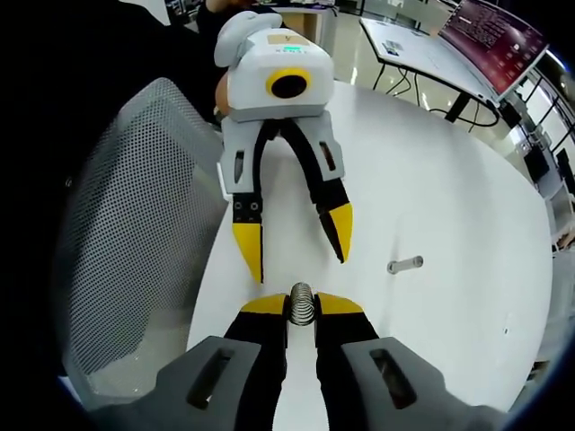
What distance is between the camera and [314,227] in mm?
225

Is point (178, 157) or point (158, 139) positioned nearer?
point (158, 139)

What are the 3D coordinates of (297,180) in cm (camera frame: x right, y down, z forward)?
(0.4, -4.0, 24.9)

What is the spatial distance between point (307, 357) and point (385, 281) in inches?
5.07

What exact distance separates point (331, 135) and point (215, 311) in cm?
22.4

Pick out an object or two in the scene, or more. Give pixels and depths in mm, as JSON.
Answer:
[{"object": "spring", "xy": [304, 304], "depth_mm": 106}]

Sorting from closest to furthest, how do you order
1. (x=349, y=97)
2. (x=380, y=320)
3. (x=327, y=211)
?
(x=327, y=211) < (x=380, y=320) < (x=349, y=97)

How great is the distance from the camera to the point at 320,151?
0.15m

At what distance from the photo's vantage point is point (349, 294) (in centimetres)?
19.4

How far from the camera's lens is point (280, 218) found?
0.23m

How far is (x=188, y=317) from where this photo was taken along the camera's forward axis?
22.7 cm

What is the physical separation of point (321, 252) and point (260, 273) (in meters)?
0.09

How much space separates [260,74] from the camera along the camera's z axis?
0.09 meters

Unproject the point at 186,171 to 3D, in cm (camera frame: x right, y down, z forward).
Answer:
(-13.5, -4.7, 20.5)

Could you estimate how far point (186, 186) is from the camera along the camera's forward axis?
0.690 feet

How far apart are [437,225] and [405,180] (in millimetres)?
87

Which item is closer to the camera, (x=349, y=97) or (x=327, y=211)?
(x=327, y=211)

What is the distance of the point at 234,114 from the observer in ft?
0.40
